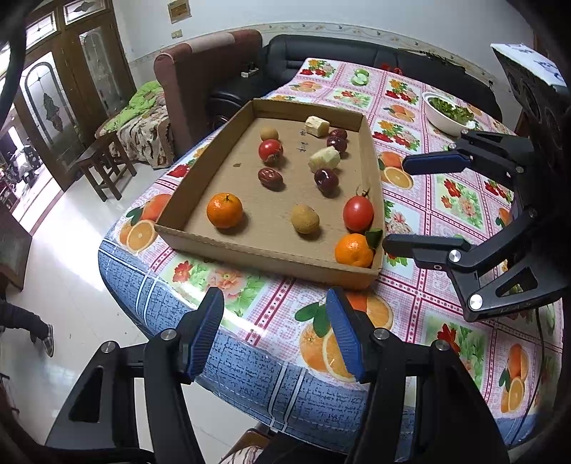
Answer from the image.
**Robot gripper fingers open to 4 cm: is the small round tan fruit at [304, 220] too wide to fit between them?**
No.

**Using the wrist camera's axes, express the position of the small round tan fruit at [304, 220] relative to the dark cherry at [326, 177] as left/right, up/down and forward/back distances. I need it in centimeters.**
Left: 2.9 cm; down: 4.9 cm; back: 3.1 cm.

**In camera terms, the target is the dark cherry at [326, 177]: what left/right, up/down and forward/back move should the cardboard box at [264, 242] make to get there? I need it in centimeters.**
Right: 6.7 cm; up: 7.0 cm; forward: 2.0 cm.

